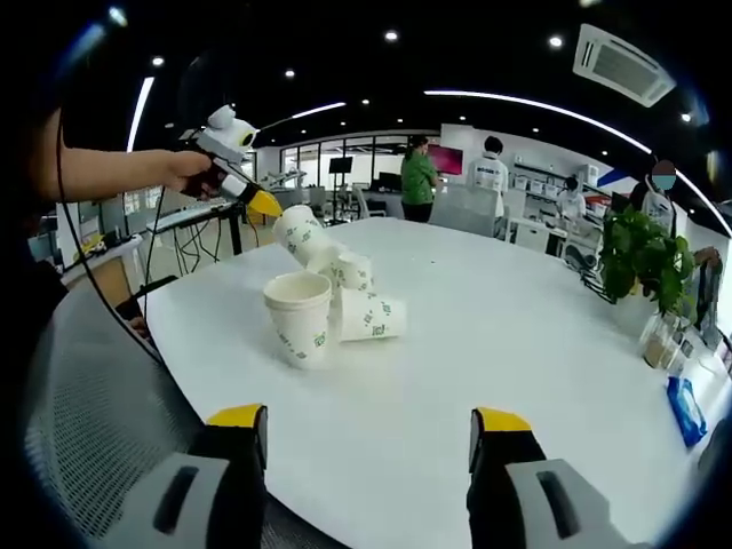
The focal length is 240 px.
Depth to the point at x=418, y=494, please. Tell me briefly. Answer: Depth: 134 mm.
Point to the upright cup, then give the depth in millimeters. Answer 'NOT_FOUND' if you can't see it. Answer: x=301, y=315, 233 mm
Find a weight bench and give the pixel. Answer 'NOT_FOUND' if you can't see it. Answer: NOT_FOUND
